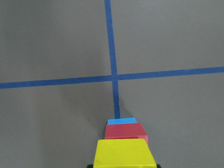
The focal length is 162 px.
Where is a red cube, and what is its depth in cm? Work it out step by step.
Position in the image: (126, 131)
Opposite edges: (105, 128), (147, 134)
Size in pixels = sqrt((147 - 105)^2 + (134 - 128)^2) = 42 px
Actual size ≈ 5.8 cm
Distance from the camera = focal length * actual size / size in pixels = 162 * 5.8 / 42 = 22.4 cm
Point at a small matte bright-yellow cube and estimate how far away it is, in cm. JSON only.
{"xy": [125, 154], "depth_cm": 14.9}
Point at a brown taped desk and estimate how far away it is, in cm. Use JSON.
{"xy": [52, 42], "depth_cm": 27.7}
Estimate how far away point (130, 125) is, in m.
0.24
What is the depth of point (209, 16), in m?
0.27
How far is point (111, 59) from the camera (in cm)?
27.9
